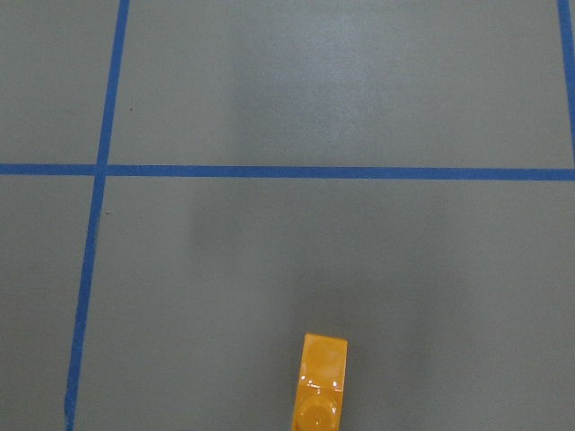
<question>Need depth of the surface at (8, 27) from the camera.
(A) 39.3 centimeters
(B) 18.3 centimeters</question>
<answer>A</answer>
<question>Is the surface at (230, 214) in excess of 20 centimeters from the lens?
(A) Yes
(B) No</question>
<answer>A</answer>
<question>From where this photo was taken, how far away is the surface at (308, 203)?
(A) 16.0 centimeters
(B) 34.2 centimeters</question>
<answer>B</answer>
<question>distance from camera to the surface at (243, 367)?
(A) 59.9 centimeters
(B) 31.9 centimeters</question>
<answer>B</answer>
